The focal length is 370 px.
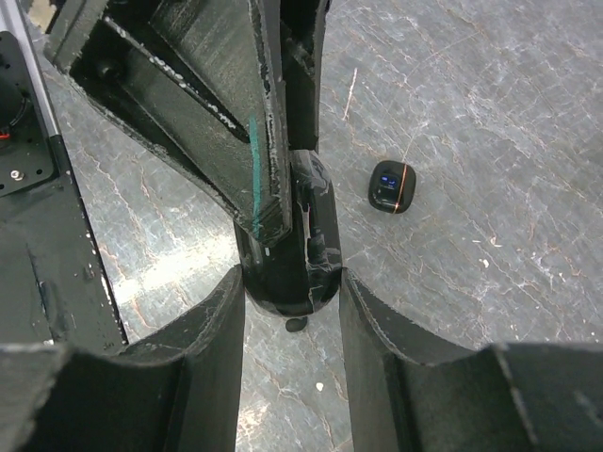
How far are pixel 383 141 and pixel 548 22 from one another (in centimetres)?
26.0

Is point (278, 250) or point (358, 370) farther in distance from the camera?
point (278, 250)

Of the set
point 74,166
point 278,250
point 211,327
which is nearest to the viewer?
point 211,327

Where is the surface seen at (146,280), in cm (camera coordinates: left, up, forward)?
(15.2, -5.3, 36.3)

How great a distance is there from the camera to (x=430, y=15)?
438 millimetres

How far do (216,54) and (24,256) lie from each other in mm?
372

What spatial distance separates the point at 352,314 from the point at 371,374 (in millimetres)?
26

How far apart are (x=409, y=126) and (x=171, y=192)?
0.870 ft

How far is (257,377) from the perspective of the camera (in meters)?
0.341

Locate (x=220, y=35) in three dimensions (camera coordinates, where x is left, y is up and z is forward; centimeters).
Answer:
(2.2, 5.4, 10.2)

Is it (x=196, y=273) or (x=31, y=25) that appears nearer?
(x=196, y=273)

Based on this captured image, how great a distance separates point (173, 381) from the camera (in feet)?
0.176

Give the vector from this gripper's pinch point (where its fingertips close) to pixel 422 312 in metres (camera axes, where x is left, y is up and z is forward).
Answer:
(-0.121, -0.062, 0.206)

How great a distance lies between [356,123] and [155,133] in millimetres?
318

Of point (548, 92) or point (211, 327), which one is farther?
point (548, 92)

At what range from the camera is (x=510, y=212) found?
0.379 m

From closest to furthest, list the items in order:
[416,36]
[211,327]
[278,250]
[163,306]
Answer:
[211,327] → [278,250] → [163,306] → [416,36]

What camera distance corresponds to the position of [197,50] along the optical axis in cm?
10.6

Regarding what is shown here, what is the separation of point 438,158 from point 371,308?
0.333 m

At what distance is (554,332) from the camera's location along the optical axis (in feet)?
1.148

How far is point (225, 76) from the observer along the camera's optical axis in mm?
106

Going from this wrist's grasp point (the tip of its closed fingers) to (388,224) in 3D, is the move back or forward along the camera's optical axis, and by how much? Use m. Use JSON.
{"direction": "forward", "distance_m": 0.227}

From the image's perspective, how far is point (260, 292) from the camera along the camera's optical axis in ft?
0.447

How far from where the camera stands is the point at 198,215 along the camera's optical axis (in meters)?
0.379

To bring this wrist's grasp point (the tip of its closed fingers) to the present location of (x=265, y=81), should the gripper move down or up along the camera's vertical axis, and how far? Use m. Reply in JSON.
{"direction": "up", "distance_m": 0.061}

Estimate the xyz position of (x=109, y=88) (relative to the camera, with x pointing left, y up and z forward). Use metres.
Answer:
(0.058, 0.043, 0.112)

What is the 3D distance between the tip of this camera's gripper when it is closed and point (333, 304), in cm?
21.8
